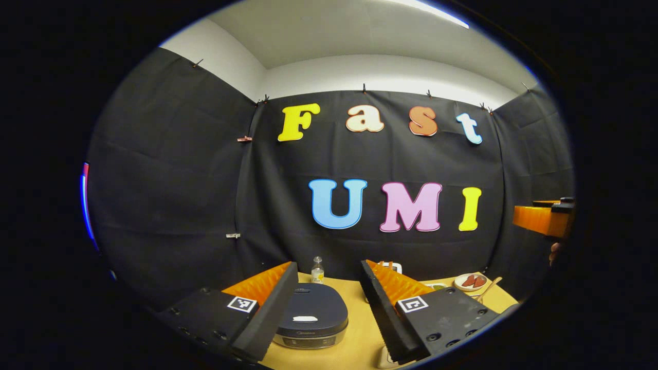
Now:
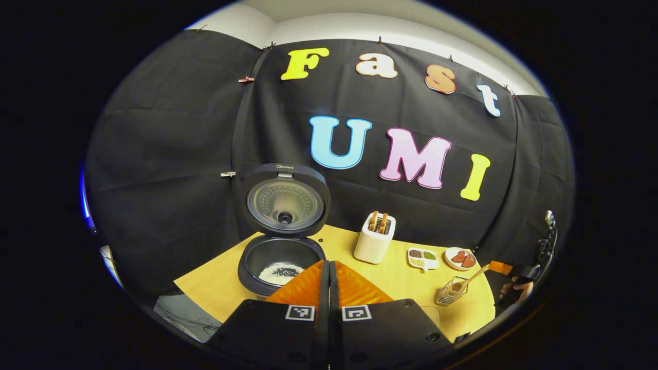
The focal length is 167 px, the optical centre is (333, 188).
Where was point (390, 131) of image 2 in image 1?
[385, 187]
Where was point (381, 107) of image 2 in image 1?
[373, 164]
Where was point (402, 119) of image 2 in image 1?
[393, 172]
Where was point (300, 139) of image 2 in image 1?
[301, 203]
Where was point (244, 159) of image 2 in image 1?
[248, 221]
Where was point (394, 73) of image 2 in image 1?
[380, 125]
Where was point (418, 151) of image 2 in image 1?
[413, 200]
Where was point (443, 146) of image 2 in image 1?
[435, 190]
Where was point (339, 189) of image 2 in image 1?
[343, 246]
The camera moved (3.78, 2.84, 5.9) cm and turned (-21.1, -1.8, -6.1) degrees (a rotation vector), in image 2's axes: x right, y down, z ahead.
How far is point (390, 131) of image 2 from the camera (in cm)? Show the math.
Same point in image 1: (385, 187)
Lens distortion: too large to triangulate
Depth by eye ≈ 76.4 cm
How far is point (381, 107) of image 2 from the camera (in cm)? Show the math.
Same point in image 1: (373, 164)
Lens distortion: too large to triangulate
Depth by eye ≈ 74.8 cm
